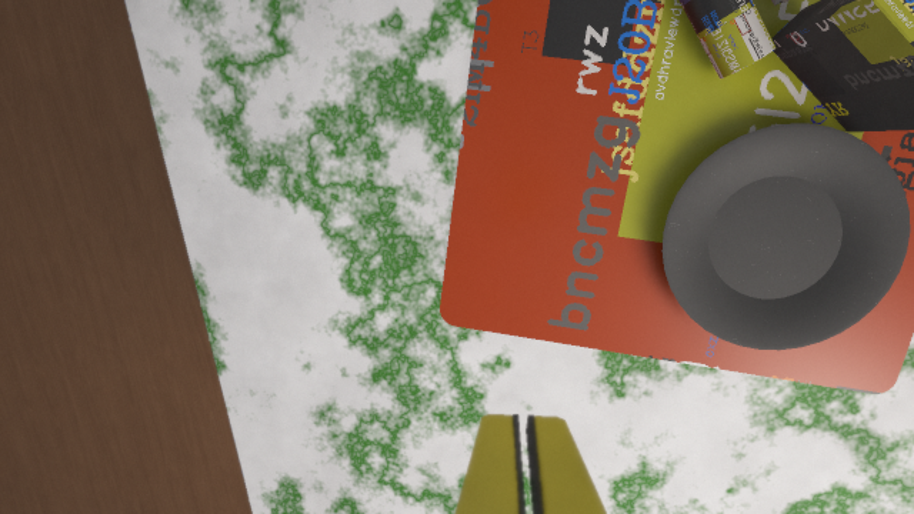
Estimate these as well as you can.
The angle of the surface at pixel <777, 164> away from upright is 64°.
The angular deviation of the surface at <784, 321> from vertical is 73°.
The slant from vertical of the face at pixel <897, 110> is 0°.
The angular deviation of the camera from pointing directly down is 14°.
